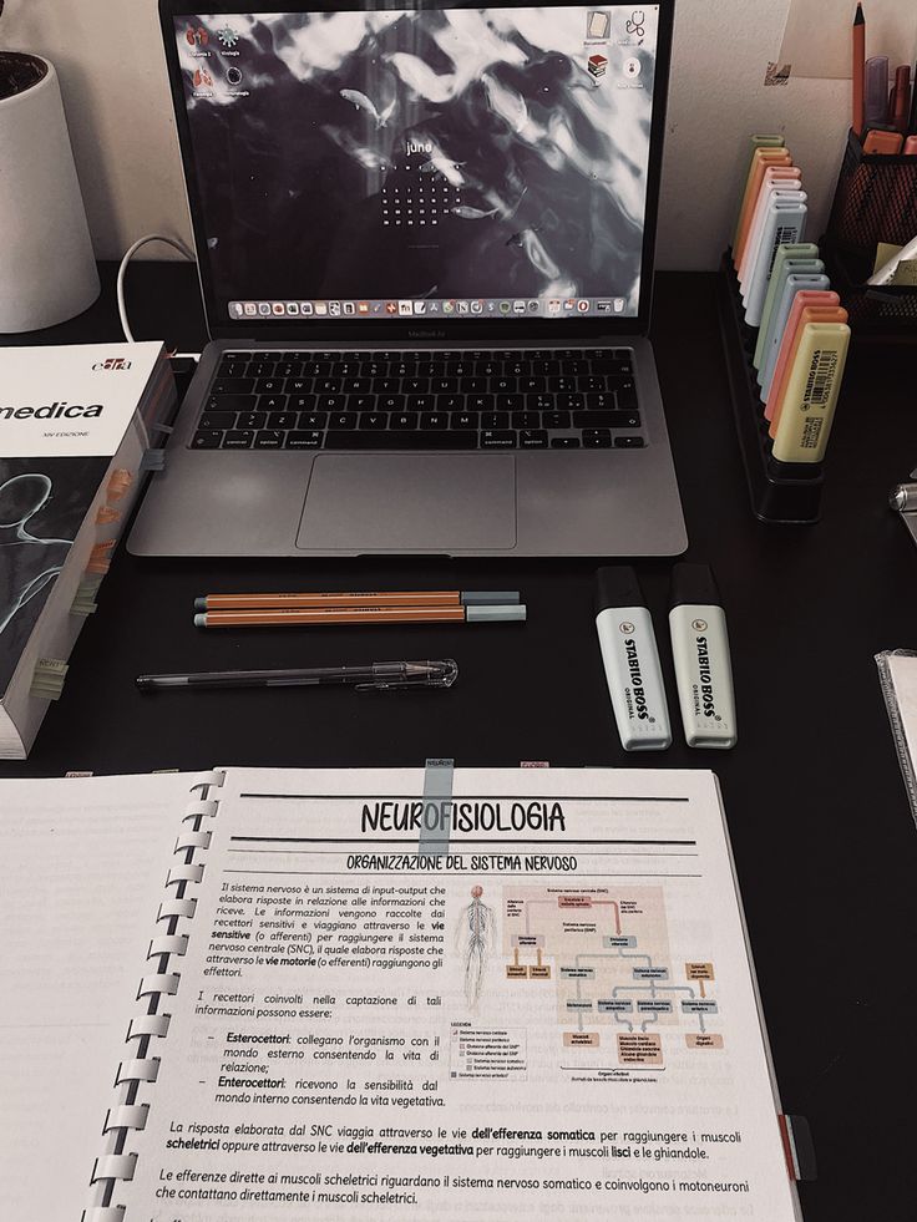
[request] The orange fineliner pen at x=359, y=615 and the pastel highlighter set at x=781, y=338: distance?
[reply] Going straight from the orange fineliner pen at x=359, y=615 to the pastel highlighter set at x=781, y=338 covers 268 mm.
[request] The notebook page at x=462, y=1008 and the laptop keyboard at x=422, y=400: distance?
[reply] Going straight from the notebook page at x=462, y=1008 to the laptop keyboard at x=422, y=400 covers 378 mm.
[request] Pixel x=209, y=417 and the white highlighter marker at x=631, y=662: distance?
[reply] Going straight from pixel x=209, y=417 to the white highlighter marker at x=631, y=662 covers 293 mm.
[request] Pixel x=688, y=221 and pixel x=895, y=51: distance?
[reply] Going straight from pixel x=688, y=221 to pixel x=895, y=51 covers 165 mm.
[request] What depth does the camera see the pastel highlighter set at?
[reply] The photo places the pastel highlighter set at a depth of 799 mm.
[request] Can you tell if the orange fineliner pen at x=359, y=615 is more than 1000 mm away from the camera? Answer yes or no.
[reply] no
